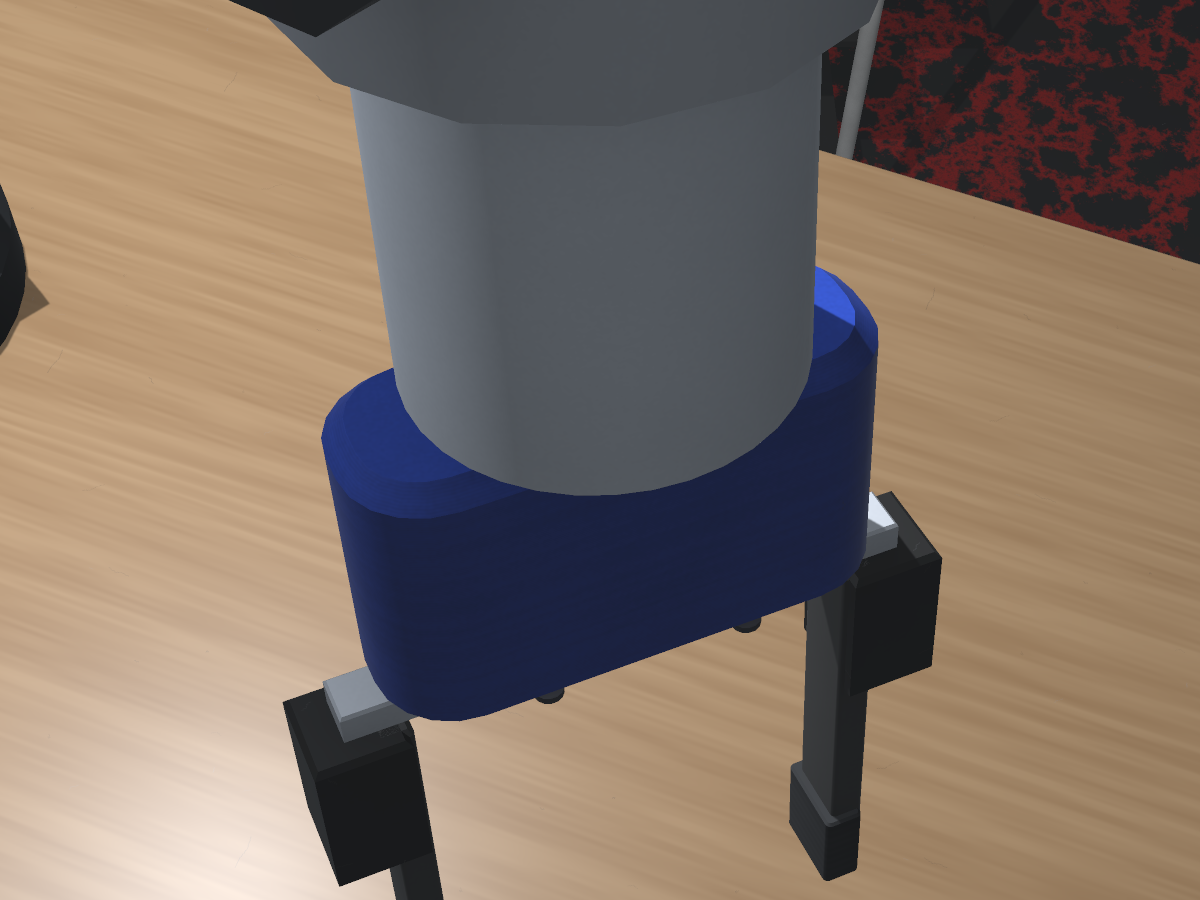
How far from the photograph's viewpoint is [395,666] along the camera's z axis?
12.08 inches

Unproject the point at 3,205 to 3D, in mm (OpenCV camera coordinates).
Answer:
(-226, -93, 783)

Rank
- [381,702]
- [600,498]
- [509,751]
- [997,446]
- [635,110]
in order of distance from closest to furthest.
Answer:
[635,110]
[600,498]
[381,702]
[509,751]
[997,446]

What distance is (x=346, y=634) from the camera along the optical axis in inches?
28.63

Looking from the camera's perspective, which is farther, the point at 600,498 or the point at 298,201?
the point at 298,201

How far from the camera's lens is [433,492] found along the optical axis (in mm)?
282

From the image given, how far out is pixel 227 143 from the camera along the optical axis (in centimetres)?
84.4

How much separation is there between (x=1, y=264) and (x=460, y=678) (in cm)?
51.6

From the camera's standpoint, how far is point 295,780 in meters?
0.698

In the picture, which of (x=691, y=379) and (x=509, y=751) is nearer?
(x=691, y=379)

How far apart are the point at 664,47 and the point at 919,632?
165mm

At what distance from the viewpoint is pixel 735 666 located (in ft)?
2.378

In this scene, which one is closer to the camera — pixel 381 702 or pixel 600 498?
pixel 600 498

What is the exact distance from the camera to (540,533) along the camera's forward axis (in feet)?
0.956

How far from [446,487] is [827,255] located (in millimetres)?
557

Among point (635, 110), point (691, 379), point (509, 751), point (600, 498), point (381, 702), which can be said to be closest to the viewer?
point (635, 110)

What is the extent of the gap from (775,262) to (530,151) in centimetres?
4.0

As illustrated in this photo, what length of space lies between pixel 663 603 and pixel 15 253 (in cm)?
53.5

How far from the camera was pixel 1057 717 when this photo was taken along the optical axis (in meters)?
0.718

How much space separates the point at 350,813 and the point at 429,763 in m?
0.380

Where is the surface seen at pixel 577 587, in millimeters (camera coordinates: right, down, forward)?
(-3, 20, 302)

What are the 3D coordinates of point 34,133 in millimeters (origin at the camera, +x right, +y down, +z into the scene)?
(-231, -130, 844)

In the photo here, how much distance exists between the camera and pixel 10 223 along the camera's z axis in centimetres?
78.0
